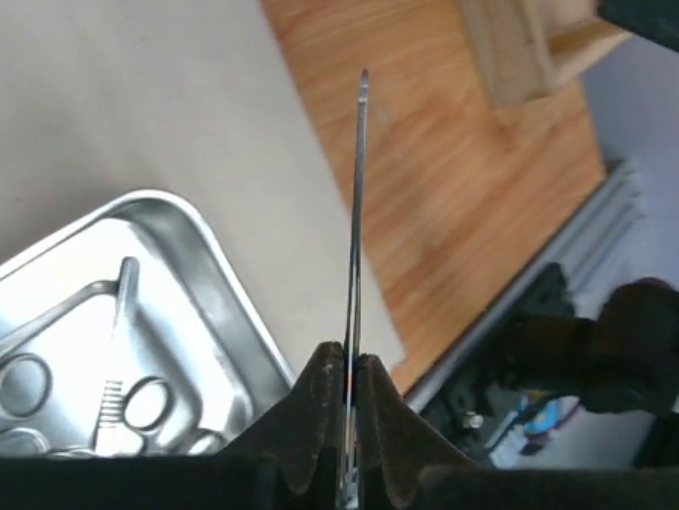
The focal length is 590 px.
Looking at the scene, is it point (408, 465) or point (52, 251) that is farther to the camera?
point (52, 251)

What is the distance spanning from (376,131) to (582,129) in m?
0.302

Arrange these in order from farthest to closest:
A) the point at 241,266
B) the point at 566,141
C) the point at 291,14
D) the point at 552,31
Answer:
the point at 566,141
the point at 552,31
the point at 291,14
the point at 241,266

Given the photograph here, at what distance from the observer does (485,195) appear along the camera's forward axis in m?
0.489

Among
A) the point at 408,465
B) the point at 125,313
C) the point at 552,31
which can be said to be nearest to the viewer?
the point at 408,465

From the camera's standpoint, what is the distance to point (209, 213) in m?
0.317

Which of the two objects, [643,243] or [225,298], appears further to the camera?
[643,243]

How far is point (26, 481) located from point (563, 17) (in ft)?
2.048

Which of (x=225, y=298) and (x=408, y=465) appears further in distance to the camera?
(x=225, y=298)

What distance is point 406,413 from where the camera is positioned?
0.321 ft

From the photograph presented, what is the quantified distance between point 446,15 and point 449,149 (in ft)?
0.338

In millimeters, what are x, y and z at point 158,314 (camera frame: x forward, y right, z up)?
(295, -90, -30)

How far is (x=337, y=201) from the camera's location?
377 millimetres

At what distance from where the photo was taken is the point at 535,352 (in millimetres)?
460

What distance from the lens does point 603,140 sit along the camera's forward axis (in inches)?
27.22

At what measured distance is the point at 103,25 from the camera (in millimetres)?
284

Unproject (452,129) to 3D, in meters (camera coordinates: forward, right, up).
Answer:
(0.464, 0.088, 0.097)

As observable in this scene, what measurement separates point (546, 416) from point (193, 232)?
1.302 ft

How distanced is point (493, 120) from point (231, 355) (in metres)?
0.310

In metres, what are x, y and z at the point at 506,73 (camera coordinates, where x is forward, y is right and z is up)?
(0.473, 0.133, 0.143)

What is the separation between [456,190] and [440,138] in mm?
42

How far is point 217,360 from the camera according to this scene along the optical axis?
31.6 centimetres

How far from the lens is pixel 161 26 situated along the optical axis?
0.996 feet
